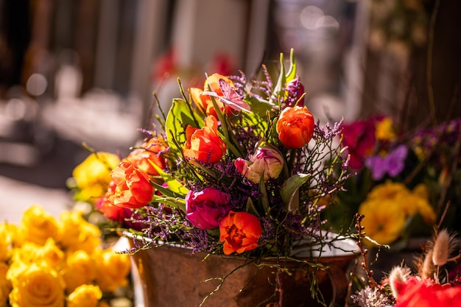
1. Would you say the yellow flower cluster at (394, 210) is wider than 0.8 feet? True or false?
False
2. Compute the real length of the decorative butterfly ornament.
0.2 feet
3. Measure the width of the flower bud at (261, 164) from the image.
0.2 feet
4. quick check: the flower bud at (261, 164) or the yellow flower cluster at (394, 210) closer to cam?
The flower bud
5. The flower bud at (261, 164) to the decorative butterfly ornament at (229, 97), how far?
0.3 feet
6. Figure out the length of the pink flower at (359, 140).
0.3 feet
